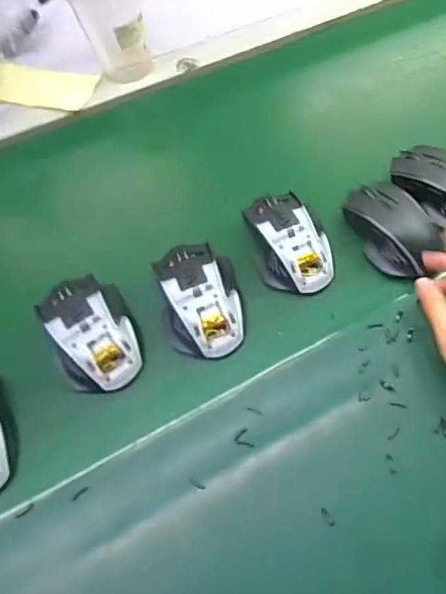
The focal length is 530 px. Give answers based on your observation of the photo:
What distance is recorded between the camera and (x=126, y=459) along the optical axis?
452 millimetres

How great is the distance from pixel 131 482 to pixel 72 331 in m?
0.132

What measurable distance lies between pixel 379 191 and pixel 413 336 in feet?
0.491

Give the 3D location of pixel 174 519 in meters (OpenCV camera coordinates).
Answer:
(-0.035, 0.171, 0.442)

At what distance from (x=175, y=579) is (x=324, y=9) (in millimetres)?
695

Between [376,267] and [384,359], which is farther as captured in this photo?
[376,267]

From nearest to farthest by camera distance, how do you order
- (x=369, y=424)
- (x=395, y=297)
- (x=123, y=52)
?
(x=369, y=424) < (x=395, y=297) < (x=123, y=52)

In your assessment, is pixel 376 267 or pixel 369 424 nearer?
pixel 369 424

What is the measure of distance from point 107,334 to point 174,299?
0.065 meters

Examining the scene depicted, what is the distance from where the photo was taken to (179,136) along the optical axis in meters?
0.812

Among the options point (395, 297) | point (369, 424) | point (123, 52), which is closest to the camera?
point (369, 424)

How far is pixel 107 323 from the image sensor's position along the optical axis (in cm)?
47.7

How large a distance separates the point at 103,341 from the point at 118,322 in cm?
2.0

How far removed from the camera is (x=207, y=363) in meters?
0.515

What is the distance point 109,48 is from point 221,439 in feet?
1.571

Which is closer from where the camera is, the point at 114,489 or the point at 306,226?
the point at 114,489

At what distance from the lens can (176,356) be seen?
1.684 ft

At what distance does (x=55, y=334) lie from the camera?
47.6cm

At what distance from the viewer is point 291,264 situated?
1.606ft

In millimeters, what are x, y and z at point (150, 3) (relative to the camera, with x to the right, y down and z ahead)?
(-106, -431, 756)

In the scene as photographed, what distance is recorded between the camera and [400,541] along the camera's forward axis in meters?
0.392

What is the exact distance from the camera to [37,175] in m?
0.749

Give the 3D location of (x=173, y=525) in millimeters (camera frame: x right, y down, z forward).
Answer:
(-35, 176, 442)
